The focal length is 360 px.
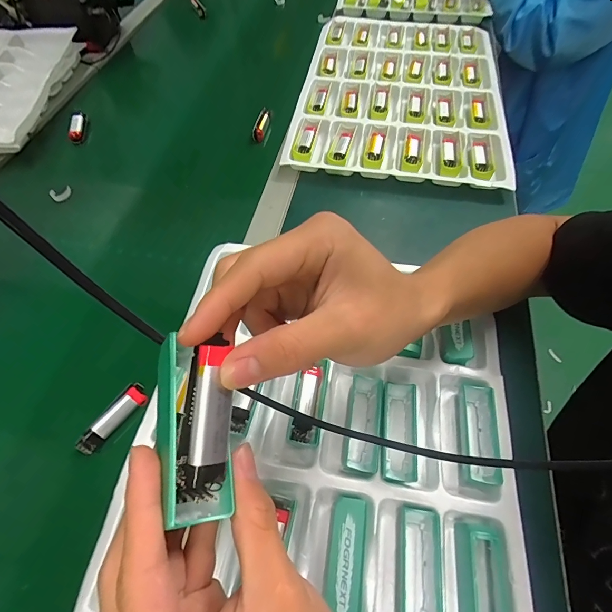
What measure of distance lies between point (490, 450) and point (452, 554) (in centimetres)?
8.6

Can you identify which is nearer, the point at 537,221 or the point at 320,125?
the point at 537,221

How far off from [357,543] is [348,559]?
0.012 meters

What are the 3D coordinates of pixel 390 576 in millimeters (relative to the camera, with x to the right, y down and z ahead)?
(65, 207, 278)

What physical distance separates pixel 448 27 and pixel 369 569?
31.74 inches

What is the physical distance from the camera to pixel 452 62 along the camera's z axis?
0.584m

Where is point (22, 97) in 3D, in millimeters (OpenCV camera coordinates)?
(-437, -322, 556)

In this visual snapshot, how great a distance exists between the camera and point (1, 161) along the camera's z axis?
53.4 centimetres

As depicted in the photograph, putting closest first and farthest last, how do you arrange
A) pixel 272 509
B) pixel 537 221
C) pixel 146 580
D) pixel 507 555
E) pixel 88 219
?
pixel 146 580
pixel 272 509
pixel 507 555
pixel 537 221
pixel 88 219

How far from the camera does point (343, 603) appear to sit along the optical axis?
0.249 metres

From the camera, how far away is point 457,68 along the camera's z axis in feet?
1.887

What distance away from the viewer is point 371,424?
32.9 centimetres

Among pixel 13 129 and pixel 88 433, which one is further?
pixel 13 129

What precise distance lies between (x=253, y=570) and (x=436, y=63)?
727 mm

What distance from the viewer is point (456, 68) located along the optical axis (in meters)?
0.576

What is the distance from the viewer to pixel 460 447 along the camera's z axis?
32.0 centimetres

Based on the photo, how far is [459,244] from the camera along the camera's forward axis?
0.934 feet

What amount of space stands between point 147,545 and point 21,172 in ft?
2.018

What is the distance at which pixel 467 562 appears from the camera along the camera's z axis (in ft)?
0.891

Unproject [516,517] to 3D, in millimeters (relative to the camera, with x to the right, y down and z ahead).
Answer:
(161, 162, 275)

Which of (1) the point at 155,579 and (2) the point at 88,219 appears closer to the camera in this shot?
(1) the point at 155,579

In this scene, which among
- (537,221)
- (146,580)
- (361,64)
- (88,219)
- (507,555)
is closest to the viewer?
(146,580)

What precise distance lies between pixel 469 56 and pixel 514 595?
2.374 feet
